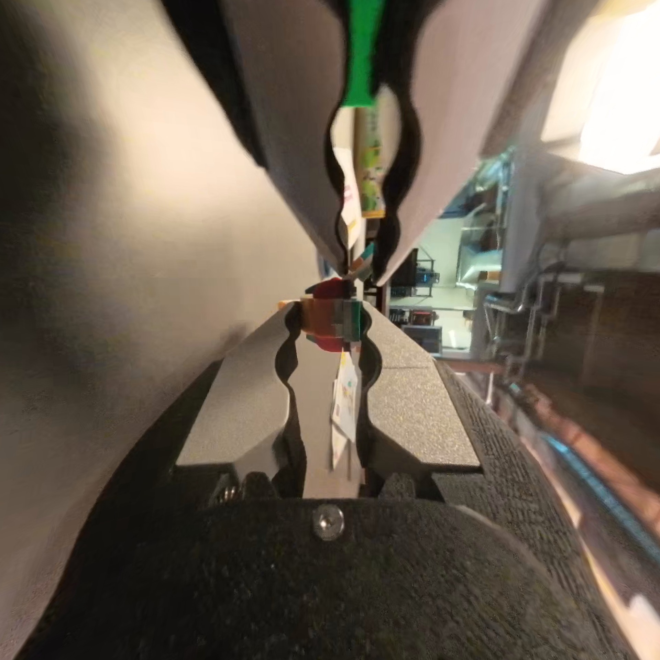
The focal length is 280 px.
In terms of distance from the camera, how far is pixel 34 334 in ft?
0.227

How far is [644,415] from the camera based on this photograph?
2.636m

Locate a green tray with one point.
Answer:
(359, 53)

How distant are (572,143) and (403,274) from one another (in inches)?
104.13

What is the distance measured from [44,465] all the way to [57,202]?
0.069 meters

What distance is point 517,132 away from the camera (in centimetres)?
395.8

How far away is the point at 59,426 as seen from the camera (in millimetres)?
76

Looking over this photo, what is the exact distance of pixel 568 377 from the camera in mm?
3742

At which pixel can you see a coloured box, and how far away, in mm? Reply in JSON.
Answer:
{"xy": [373, 171], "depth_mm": 457}

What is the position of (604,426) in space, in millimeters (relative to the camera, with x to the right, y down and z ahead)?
(2892, 1016, 2917)

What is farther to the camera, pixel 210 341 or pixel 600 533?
pixel 600 533

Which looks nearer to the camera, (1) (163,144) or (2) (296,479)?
(1) (163,144)

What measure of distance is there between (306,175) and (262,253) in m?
0.099

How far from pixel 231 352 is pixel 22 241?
5.8 centimetres

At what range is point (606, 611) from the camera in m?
0.043

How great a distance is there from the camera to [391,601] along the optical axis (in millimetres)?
41

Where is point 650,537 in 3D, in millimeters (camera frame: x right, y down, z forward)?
(2433, 1572, 2102)

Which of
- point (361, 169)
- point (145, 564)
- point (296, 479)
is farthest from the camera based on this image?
point (361, 169)

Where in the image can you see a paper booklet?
(344, 400)

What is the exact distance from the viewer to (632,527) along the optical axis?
7.176 feet
